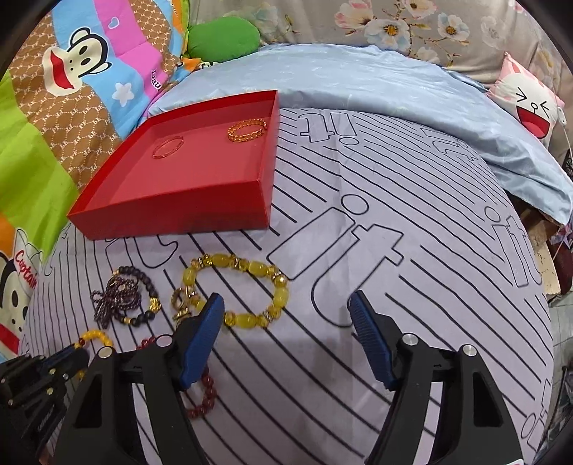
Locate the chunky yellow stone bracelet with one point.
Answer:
(250, 286)

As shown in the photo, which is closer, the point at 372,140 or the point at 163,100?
the point at 372,140

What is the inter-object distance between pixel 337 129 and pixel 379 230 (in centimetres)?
18.6

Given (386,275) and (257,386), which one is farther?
(386,275)

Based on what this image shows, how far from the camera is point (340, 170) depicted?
0.224m

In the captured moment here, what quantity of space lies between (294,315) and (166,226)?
134 millimetres

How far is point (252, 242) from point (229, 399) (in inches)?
4.68

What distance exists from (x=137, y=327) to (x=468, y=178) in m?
0.398

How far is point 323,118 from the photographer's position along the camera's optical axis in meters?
0.305

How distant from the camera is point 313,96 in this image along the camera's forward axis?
0.321 m

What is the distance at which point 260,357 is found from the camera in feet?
0.417

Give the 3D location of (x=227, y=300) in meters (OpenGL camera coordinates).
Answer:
(-0.043, -0.043, -0.151)

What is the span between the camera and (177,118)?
1.009 ft

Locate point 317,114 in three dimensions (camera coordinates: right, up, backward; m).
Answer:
(0.048, 0.204, -0.314)

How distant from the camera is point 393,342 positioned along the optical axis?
0.242ft

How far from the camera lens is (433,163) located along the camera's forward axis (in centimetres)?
23.1

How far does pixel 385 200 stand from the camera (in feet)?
0.638

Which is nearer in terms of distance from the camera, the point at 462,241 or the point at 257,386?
the point at 257,386
